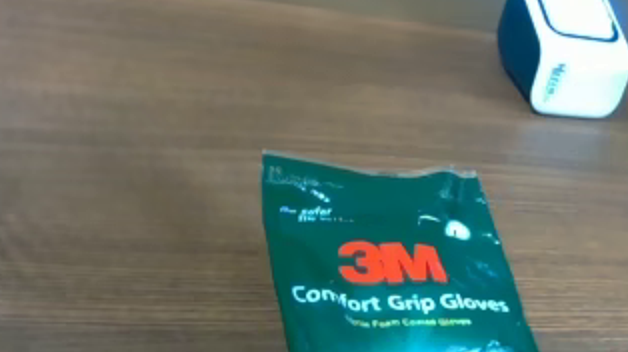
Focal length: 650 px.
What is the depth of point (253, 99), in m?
0.469
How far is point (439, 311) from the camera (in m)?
0.321
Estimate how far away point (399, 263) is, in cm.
34.3
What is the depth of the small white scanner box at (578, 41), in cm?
56.2
